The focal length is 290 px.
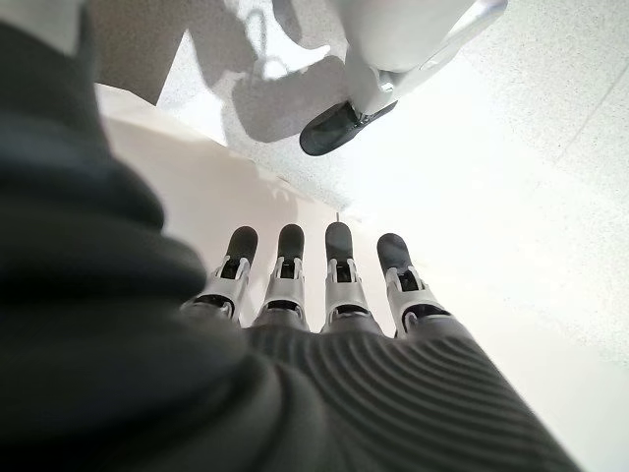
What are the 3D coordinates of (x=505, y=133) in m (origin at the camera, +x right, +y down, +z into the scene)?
(0.367, -0.176, 0.499)

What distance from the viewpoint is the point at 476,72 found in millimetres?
485

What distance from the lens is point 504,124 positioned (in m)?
0.496

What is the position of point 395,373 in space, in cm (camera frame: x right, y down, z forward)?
(2.2, 2.9, 6.2)

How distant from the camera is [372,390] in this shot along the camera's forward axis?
5.8 centimetres

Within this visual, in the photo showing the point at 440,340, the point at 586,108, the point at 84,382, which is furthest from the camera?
the point at 586,108

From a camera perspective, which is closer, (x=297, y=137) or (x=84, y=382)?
(x=84, y=382)

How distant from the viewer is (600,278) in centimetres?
51.6

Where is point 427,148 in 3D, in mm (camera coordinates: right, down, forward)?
(243, -155, 520)

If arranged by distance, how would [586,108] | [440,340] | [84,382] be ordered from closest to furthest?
1. [84,382]
2. [440,340]
3. [586,108]

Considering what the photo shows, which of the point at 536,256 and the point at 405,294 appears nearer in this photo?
the point at 405,294

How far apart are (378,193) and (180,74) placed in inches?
16.80

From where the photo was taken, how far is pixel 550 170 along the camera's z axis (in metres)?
0.502

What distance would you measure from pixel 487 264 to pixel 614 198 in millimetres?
229

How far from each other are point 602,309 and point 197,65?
856 millimetres

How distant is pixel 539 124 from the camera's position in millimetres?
489

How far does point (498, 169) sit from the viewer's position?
51.2cm

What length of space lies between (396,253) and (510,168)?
1.739 feet

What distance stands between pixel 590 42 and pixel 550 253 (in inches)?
13.68

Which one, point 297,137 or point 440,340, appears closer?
point 440,340

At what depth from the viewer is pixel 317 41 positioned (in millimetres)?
504

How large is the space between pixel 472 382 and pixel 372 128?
1.731 feet

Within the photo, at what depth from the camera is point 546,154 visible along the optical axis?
498 mm
